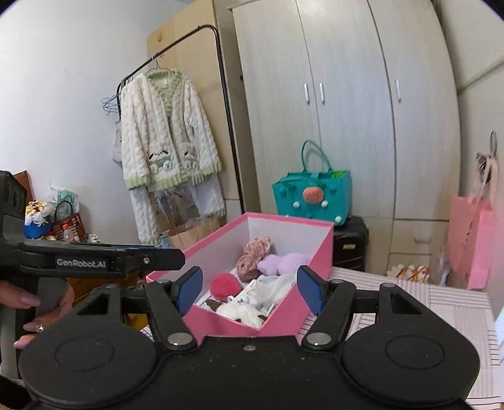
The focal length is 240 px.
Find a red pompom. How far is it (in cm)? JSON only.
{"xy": [224, 285], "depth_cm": 41.2}
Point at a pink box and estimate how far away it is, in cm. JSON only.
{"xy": [217, 254], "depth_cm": 46.5}
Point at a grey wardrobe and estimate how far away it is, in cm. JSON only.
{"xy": [357, 77], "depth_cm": 81.5}
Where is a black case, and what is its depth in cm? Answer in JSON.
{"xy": [352, 235], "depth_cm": 89.0}
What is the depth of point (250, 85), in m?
1.051
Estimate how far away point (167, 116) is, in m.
1.108
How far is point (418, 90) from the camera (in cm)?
70.4
